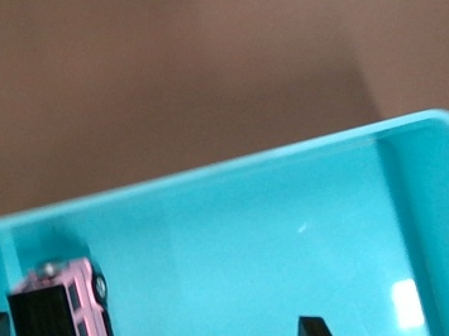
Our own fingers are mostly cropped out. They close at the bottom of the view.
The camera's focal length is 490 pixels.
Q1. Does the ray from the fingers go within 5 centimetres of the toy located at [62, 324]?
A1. No.

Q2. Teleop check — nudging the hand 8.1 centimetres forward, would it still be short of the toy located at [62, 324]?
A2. Yes.

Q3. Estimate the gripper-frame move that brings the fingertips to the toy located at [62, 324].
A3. Left 6.9 centimetres, down 6.9 centimetres, forward 14.1 centimetres.

